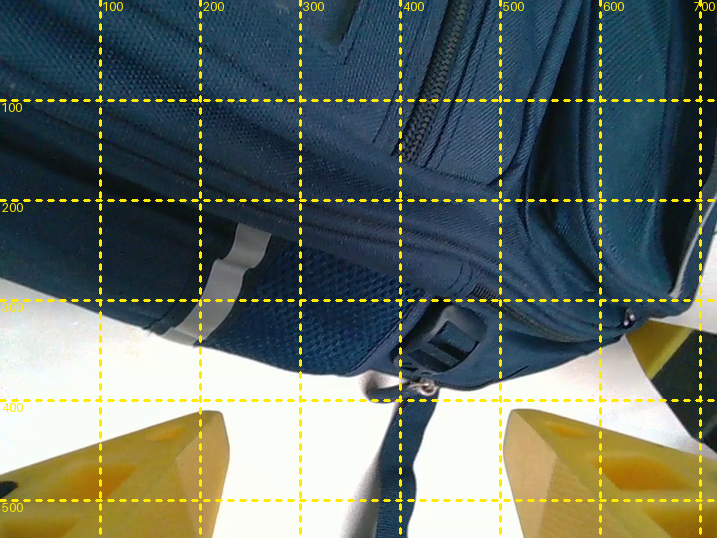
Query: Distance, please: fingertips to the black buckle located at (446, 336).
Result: 4 inches.
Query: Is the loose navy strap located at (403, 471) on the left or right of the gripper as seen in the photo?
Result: Right.
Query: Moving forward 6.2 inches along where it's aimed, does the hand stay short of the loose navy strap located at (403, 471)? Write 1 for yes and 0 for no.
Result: 0
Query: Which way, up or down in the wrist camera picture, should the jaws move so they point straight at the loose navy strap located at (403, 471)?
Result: Down.
